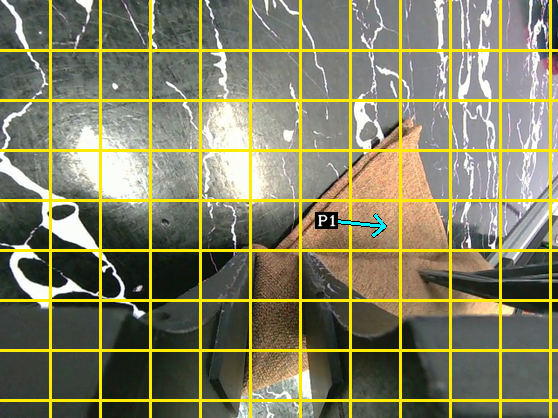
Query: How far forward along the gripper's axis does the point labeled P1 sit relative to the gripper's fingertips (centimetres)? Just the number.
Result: 5.0
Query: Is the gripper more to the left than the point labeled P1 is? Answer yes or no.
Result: Yes.
